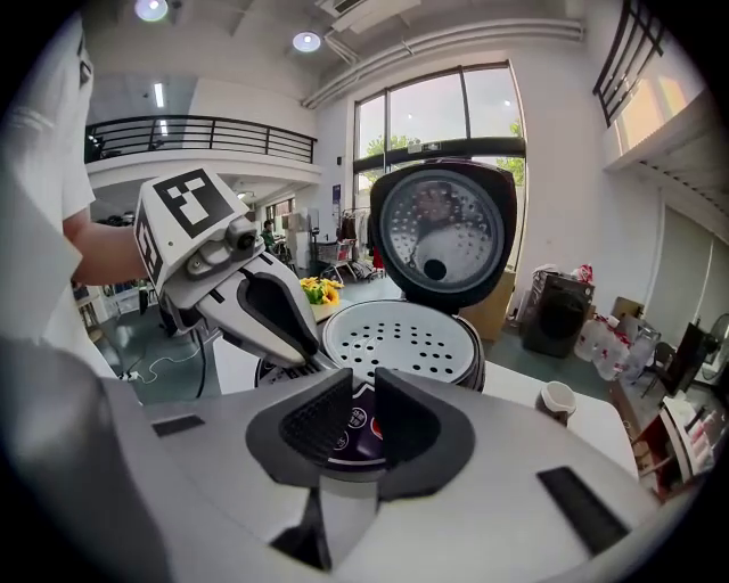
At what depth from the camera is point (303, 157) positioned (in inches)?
151.70

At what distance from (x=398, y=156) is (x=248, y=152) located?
3.37 m

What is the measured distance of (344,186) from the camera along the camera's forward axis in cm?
368.2

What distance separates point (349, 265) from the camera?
3823 millimetres

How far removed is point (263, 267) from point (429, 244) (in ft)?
0.92

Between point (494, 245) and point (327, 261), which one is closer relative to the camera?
point (494, 245)

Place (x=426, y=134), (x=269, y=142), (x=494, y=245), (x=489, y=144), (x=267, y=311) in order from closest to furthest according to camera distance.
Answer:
1. (x=267, y=311)
2. (x=494, y=245)
3. (x=489, y=144)
4. (x=426, y=134)
5. (x=269, y=142)

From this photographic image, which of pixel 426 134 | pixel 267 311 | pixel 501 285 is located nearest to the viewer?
pixel 267 311

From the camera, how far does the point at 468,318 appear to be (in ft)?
5.77

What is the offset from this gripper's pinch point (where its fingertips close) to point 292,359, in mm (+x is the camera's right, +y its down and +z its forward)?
(-59, 12, 34)

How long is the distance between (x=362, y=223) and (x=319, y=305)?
303.2 centimetres

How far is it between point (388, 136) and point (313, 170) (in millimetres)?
2072

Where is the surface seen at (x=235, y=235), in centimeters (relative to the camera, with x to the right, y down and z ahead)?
(-11.5, -4.5, 12.7)

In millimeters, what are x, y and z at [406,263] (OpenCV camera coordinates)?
(85, -48, 359)

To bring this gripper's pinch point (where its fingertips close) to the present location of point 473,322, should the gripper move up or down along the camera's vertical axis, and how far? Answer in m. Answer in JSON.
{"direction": "down", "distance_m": 0.361}

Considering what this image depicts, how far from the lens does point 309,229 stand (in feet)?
13.76

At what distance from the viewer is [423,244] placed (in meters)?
0.32

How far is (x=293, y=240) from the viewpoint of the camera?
4728mm

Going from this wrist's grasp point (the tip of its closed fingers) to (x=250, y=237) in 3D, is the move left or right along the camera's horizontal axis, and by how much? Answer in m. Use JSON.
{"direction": "left", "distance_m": 0.103}

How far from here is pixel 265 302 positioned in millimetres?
169

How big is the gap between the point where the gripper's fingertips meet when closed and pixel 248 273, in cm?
13.4

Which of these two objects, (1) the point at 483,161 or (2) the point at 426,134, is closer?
(1) the point at 483,161

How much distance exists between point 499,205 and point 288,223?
5429mm

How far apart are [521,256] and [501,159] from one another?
1589mm

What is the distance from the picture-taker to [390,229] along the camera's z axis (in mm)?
339

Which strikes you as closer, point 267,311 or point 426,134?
point 267,311

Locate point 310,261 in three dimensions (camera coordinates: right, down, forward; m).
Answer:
(-1.401, -0.633, 4.221)
